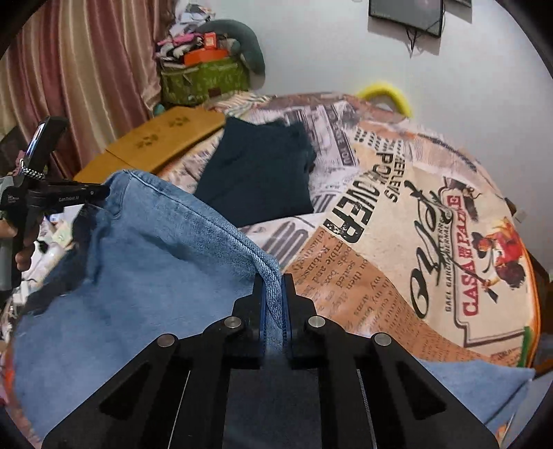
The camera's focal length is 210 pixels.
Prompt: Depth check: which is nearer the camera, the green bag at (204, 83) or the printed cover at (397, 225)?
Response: The printed cover

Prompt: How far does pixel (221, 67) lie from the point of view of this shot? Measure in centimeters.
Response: About 108.4cm

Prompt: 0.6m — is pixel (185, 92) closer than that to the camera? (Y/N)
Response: N

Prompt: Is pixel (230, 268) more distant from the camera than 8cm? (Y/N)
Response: Y

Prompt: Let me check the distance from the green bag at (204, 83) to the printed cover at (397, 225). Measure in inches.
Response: About 54.3in

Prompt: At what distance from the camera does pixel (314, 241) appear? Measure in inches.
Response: About 8.3in

